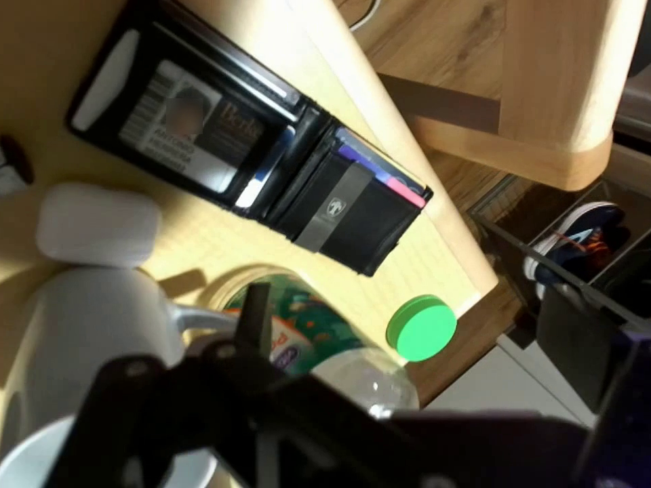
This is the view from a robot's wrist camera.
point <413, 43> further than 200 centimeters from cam No
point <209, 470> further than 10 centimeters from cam Yes
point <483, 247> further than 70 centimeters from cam Yes
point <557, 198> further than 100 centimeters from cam Yes
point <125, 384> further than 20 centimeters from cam No
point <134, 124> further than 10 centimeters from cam Yes
